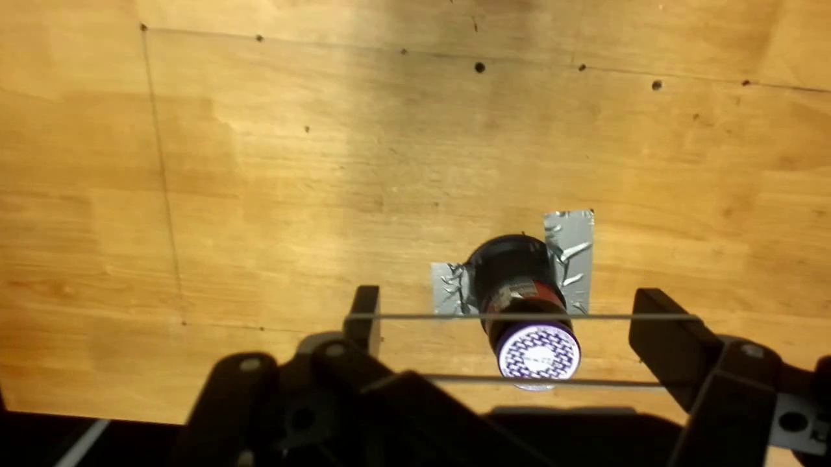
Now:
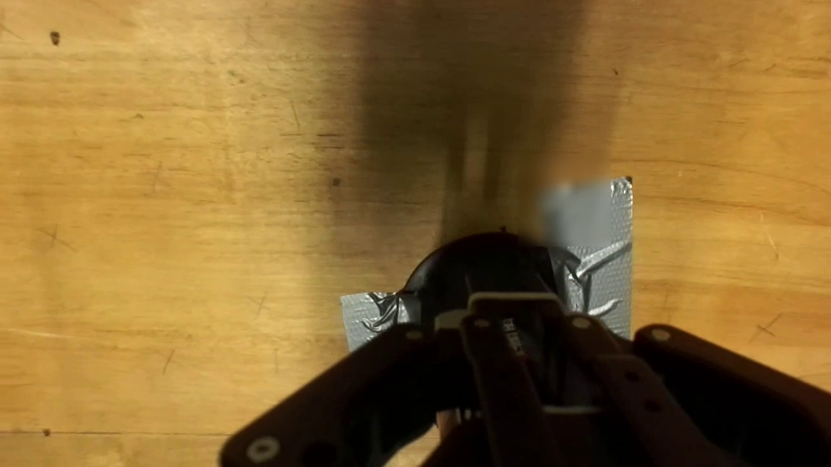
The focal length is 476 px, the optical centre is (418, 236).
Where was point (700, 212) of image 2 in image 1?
[630, 229]
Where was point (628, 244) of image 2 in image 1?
[590, 244]
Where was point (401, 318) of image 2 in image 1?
[464, 277]
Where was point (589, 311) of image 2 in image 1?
[566, 280]
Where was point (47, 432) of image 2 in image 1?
[262, 328]
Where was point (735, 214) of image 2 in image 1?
[650, 231]
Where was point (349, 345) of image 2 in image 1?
[433, 290]
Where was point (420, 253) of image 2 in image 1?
[477, 243]
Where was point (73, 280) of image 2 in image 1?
[292, 247]
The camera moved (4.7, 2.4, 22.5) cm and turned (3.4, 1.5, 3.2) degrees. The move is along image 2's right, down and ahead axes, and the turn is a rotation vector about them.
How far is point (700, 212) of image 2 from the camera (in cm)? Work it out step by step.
In image 1: (630, 229)
Lens distortion: small
With the camera's turn undone = (630, 229) rotated by (-3.4, -1.5, -3.2) degrees = (615, 246)
Disparity in x = 615 - 700 = -85 px
Pixels from centre = 615 - 418 = 197 px
Depth = (focal length * move right - pixels from centre * move ahead) / disparity = (476 * 4.7 - 197 * 22.5) / (-85) = (2237.2 - 4432.5) / (-85) = -2195.3 / (-85) = 25.8 cm
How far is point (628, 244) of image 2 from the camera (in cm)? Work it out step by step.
In image 1: (590, 244)
Lens distortion: small
With the camera's turn undone = (590, 244) rotated by (-3.4, -1.5, -3.2) degrees = (577, 263)
Disparity in x = 577 - 628 = -51 px
Pixels from centre = 577 - 418 = 159 px
Depth = (focal length * move right - pixels from centre * move ahead) / disparity = (476 * 4.7 - 159 * 22.5) / (-51) = (2237.2 - 3577.5) / (-51) = -1340.3 / (-51) = 26.3 cm
